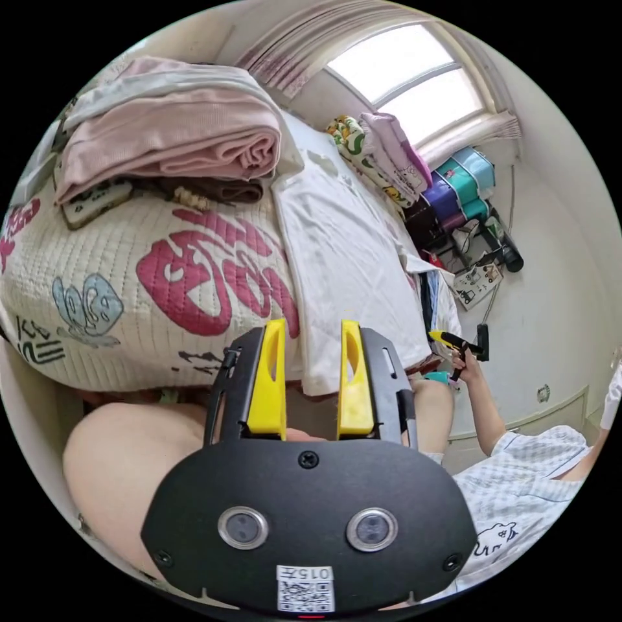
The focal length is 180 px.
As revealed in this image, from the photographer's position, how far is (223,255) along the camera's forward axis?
22.7cm

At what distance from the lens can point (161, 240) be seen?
157 millimetres

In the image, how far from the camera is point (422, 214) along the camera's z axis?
184.7 centimetres

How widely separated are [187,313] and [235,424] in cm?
15.8

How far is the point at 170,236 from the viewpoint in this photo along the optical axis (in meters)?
0.169

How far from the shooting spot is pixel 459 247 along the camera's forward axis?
1.974m

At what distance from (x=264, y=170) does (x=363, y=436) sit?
13.83 inches

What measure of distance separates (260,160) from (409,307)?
2.130 ft

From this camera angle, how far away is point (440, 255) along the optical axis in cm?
245.6

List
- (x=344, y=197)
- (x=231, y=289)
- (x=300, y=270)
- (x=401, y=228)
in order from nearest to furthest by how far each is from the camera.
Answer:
(x=231, y=289) < (x=300, y=270) < (x=344, y=197) < (x=401, y=228)

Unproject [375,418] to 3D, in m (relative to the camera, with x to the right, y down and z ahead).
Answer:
(0.026, 0.041, 0.064)

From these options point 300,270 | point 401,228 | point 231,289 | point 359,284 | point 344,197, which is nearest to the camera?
point 231,289

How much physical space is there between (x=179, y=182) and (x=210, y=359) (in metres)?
0.279

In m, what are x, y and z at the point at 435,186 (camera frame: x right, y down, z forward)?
(1.605, -1.678, 1.669)

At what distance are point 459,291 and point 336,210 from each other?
8.531ft

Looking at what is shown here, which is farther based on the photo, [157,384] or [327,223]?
[327,223]

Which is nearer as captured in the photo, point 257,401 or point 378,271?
point 257,401

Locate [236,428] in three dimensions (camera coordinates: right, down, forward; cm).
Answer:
(-2.9, 4.3, 5.9)

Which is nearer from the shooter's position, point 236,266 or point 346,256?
point 236,266

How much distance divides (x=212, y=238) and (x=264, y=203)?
193 mm

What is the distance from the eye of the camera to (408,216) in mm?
1901

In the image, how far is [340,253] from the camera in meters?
0.423

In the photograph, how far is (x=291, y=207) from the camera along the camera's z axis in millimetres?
381
